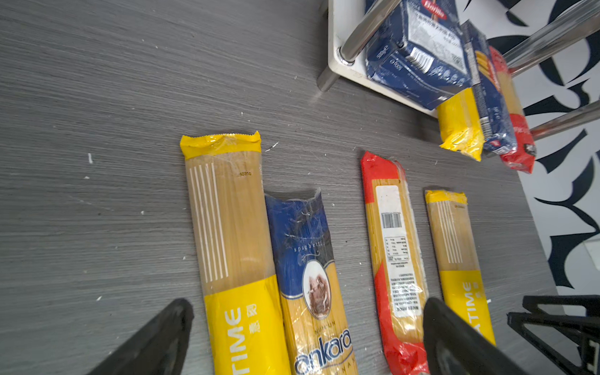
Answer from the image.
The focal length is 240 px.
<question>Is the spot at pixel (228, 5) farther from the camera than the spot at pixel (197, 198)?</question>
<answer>yes</answer>
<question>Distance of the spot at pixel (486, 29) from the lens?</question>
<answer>approximately 60.6 cm</answer>
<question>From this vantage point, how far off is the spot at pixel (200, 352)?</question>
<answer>approximately 23.3 cm</answer>
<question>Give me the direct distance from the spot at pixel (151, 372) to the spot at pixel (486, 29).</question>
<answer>approximately 87.5 cm</answer>
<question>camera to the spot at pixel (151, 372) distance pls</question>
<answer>approximately 8.4 cm</answer>
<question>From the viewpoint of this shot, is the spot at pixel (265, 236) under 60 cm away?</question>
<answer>yes</answer>
